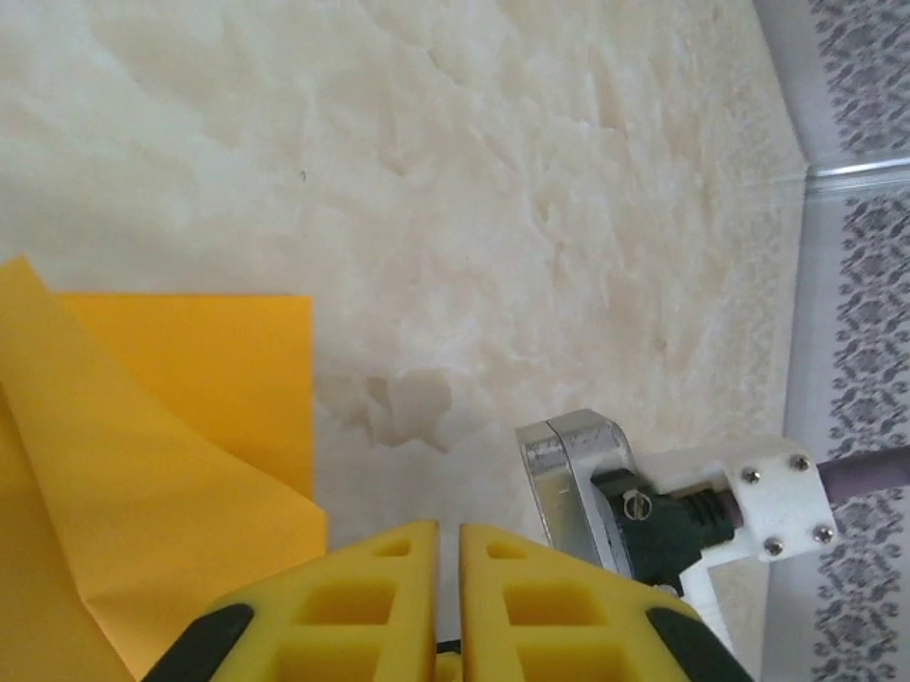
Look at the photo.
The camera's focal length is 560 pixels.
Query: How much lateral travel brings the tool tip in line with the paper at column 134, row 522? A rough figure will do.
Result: Left: 67 millimeters.
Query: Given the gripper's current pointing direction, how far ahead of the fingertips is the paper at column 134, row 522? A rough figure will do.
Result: 20 millimeters.
